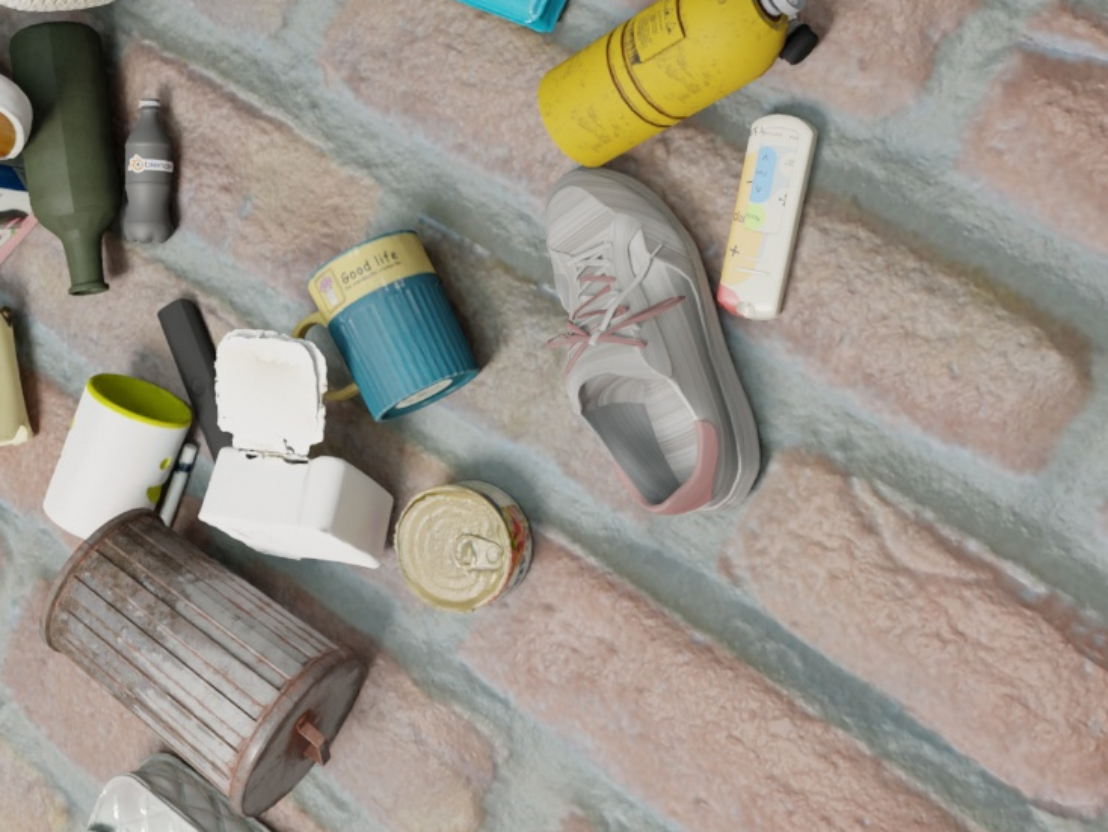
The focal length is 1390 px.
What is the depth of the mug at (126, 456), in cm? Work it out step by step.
Edge pixels: (147, 381), (83, 539)
True span across the line of sight: about 12.9 cm
Apparent span = sqrt((147 - 83)^2 + (539 - 381)^2) = 170 px
Depth = focal length * true span / apparent span = 1390 * 12.9 / 170 = 105.5 cm
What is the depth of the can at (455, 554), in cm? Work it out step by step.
Edge pixels: (393, 545), (533, 545)
True span across the line of sight: about 9.4 cm
Apparent span = 533 - 393 = 140 px
Depth = focal length * true span / apparent span = 1390 * 9.4 / 140 = 93.3 cm
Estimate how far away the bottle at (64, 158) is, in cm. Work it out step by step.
Edge pixels: (56, 20), (87, 295)
True span across the line of sight: about 21.4 cm
Apparent span = sqrt((87 - 56)^2 + (295 - 20)^2) = 277 px
Depth = focal length * true span / apparent span = 1390 * 21.4 / 277 = 107.4 cm
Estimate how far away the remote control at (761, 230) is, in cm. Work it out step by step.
Edge pixels: (788, 114), (745, 318)
True span across the line of sight: about 12.7 cm
Apparent span = sqrt((788 - 745)^2 + (318 - 114)^2) = 208 px
Depth = focal length * true span / apparent span = 1390 * 12.7 / 208 = 84.9 cm
